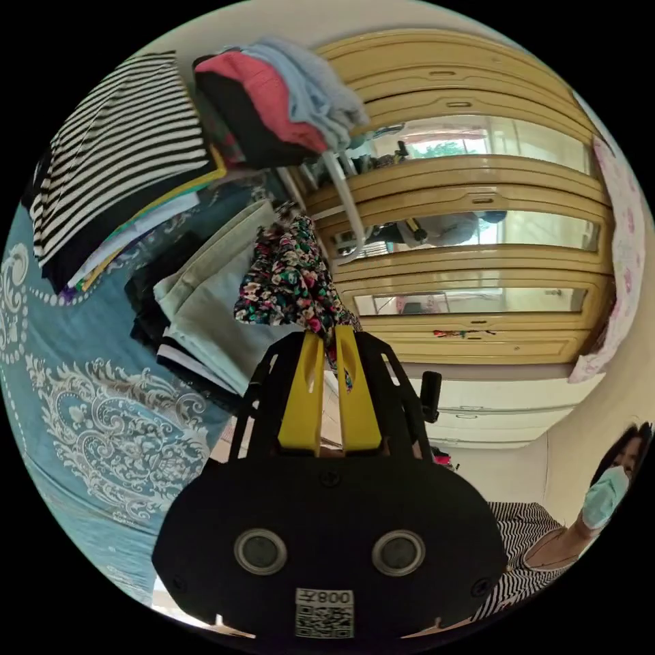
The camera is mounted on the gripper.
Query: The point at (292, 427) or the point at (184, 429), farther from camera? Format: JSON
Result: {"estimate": "point at (184, 429)"}
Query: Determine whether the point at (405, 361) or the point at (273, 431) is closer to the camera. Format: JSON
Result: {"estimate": "point at (273, 431)"}
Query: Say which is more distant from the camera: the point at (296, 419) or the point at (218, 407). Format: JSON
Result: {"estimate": "point at (218, 407)"}
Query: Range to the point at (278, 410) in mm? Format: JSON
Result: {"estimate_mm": 71}
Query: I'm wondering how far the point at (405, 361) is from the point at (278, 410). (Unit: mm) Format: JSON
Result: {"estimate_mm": 1573}
